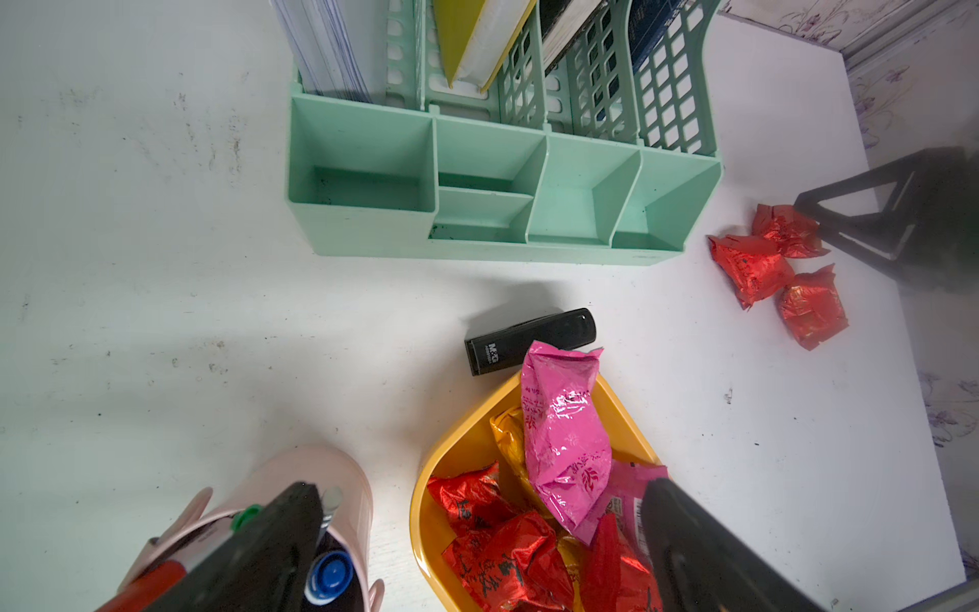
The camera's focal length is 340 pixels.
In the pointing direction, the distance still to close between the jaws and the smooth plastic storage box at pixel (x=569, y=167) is 238 mm.
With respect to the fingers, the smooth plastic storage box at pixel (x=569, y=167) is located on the right.
